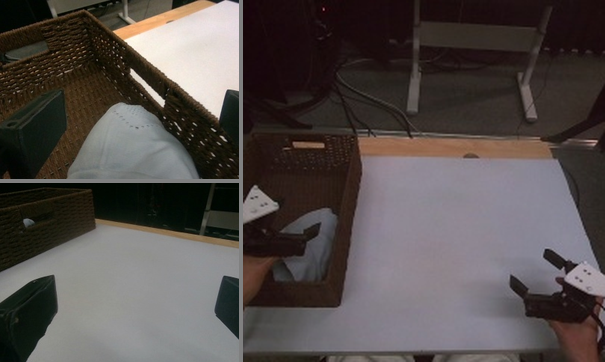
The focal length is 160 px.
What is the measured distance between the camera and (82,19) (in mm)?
303

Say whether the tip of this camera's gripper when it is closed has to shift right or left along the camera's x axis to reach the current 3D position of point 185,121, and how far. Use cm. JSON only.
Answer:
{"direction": "right", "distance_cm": 5.3}

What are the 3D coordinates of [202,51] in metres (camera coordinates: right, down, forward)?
(0.203, -0.092, 0.384)

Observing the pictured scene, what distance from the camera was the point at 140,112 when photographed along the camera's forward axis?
19.0cm

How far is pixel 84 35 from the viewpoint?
327 millimetres

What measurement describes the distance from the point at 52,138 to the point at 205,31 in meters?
0.497

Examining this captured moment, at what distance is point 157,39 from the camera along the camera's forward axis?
0.435 m

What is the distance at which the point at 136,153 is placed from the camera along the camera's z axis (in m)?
0.147

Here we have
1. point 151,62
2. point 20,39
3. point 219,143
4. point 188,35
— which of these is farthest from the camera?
point 188,35

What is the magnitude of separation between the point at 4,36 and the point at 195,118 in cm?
29.6

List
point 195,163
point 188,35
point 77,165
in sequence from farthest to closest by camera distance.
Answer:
point 188,35
point 195,163
point 77,165

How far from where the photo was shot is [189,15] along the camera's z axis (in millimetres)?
523

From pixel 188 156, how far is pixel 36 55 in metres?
0.295

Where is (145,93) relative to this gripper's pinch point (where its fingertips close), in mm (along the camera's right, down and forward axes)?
(20, -1, 111)

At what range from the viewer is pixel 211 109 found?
273 millimetres

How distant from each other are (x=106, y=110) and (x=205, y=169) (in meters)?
0.172

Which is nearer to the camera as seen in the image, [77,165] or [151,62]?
[77,165]

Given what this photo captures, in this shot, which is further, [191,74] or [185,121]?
[191,74]

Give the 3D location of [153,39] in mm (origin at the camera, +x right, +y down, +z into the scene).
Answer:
(93, -135, 436)

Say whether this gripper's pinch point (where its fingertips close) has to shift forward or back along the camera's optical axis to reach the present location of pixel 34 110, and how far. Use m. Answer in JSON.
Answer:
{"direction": "back", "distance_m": 0.042}

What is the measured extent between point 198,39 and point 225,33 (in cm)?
8.5

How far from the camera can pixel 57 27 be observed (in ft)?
0.953

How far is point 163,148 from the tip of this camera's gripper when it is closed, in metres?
0.068

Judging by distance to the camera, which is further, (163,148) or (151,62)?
(151,62)

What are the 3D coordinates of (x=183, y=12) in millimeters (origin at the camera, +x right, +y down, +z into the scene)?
(236, -286, 584)

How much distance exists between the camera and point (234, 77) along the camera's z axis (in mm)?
319

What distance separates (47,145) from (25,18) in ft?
5.776
